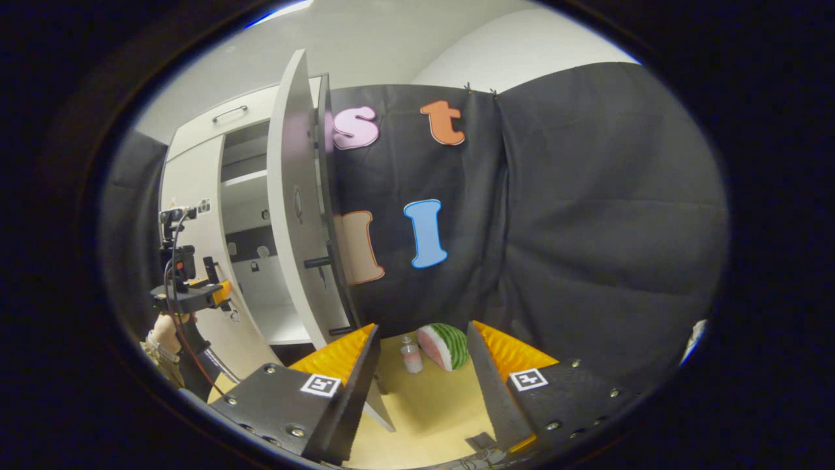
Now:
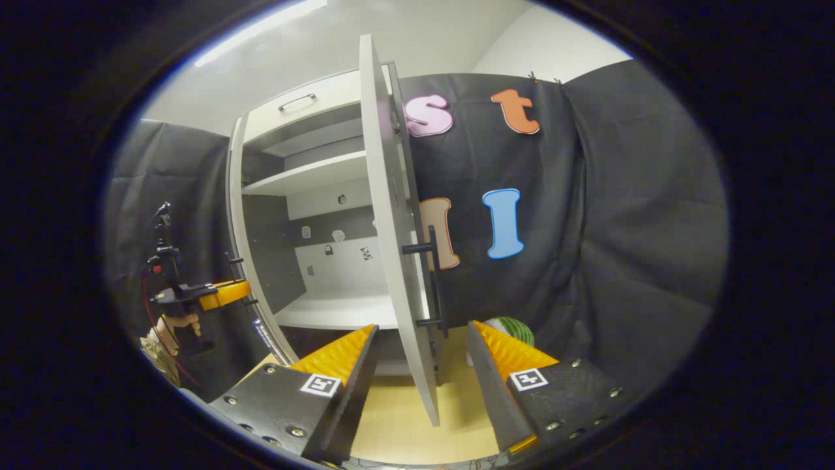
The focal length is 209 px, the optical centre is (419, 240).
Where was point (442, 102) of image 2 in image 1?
[371, 114]
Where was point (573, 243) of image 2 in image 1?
[497, 248]
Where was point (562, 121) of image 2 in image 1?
[489, 131]
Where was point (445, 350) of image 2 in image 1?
[382, 359]
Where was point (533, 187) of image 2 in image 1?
[454, 196]
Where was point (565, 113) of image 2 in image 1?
[494, 123]
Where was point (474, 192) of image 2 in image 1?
[395, 204]
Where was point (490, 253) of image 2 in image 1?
[414, 263]
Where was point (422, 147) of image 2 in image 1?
[345, 160]
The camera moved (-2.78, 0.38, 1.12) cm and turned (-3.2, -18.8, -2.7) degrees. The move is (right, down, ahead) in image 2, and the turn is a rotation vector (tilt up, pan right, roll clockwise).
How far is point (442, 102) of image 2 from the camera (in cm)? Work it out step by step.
Match in image 1: (371, 114)
Lens distortion: too large to triangulate
Estimated depth ≈ 53.6 cm
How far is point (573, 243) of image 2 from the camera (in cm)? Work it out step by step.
Match in image 1: (497, 248)
Lens distortion: too large to triangulate
Estimated depth ≈ 56.5 cm
